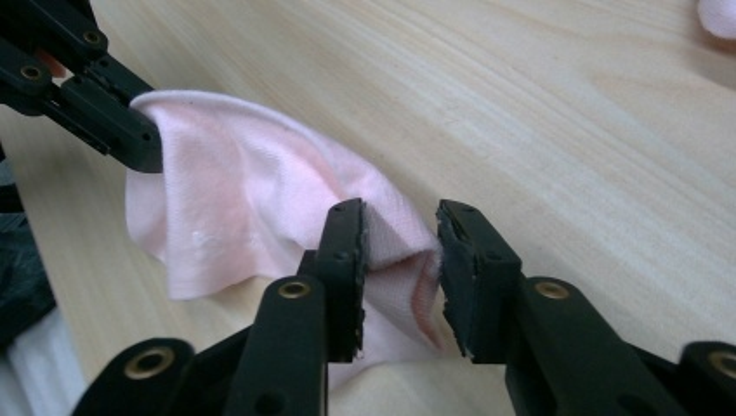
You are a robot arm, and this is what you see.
* **farther item, the surface at [641, 30] vs the surface at [89, 115]:** The surface at [641, 30]
* **depth to the surface at [561, 231]:** 134 millimeters
* **the surface at [561, 231] to the surface at [573, 245] straight line:** 6 millimeters
* **the surface at [630, 188] camera depth:** 132 millimeters
